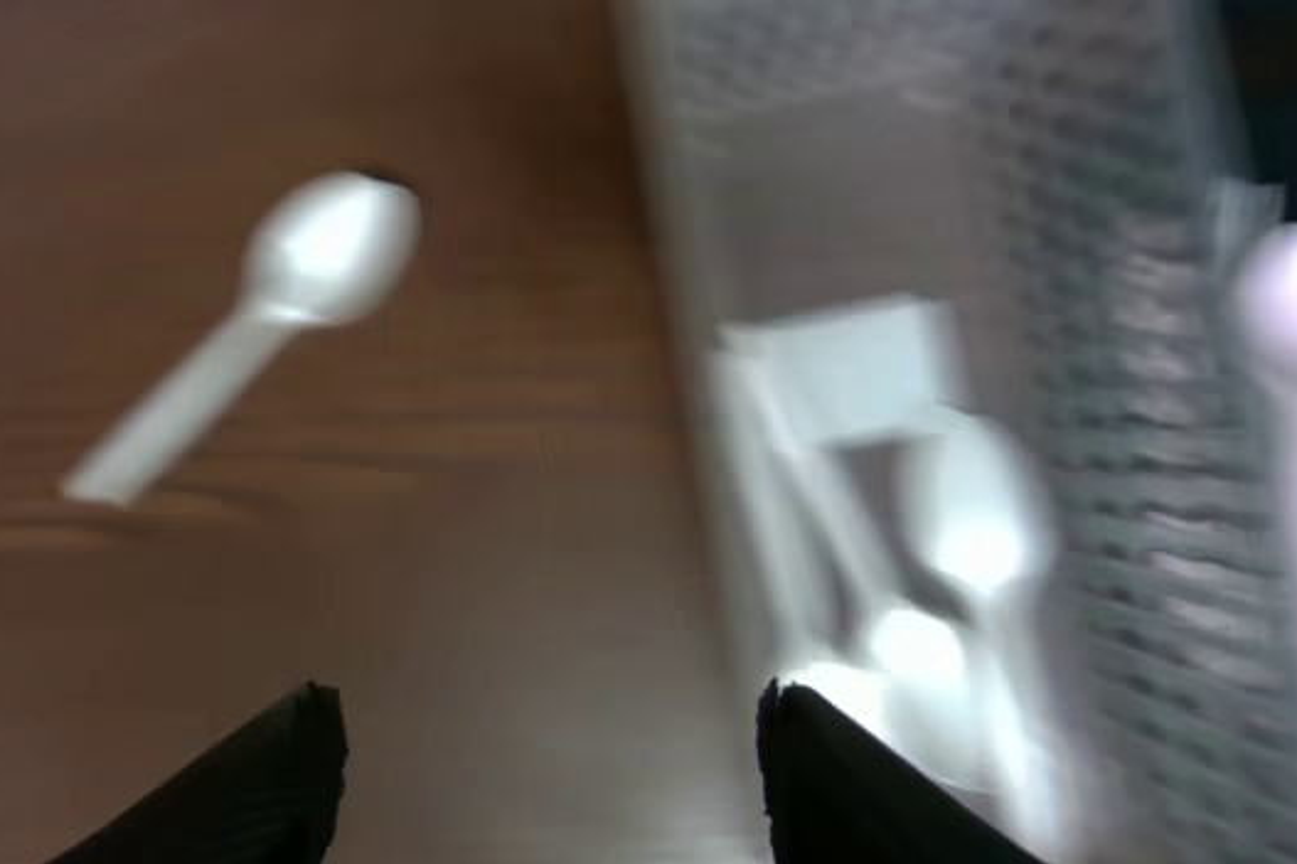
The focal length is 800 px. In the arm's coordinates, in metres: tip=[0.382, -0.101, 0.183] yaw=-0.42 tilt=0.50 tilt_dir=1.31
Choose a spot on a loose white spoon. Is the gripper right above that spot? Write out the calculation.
Loose white spoon: pixel (271, 301)
Spot straight below the gripper: (582, 556)
Offset right in the image ~ -0.117 m
Offset up in the image ~ 0.092 m
Image right, in the arm's axes = (cos(yaw), sin(yaw)) = (cos(-0.42), sin(-0.42)) = (0.913, -0.408)
Image up, in the arm's axes = (-sin(yaw), cos(yaw)) = (0.408, 0.913)
Move = offset right * image right + offset up * image up = -0.117 * (0.913, -0.408) + 0.092 * (0.408, 0.913) = (-0.069, 0.132) m
Goal = tip + move = (0.382, -0.101) + (-0.069, 0.132) = (0.313, 0.031) m
Length of the move = sqrt((-0.069)**2 + 0.132**2) = 0.149 m
Lined up (within 0.02 m)? 0.149 >= 0.02, so no
